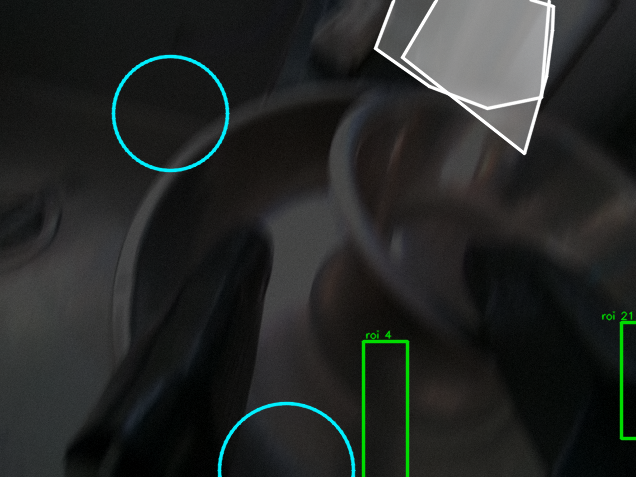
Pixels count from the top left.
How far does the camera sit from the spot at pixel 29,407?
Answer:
30.5 cm
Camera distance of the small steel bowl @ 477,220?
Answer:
16.1 cm
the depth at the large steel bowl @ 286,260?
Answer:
15.0 cm
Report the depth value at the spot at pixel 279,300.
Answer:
14.1 cm
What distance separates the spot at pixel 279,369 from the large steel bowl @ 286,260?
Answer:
4.1 cm
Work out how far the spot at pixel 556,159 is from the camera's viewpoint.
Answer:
14.9 cm
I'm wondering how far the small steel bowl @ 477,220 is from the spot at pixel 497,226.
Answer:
0.8 cm
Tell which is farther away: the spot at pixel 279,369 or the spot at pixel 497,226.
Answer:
the spot at pixel 497,226
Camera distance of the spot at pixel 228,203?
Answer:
14.2 cm
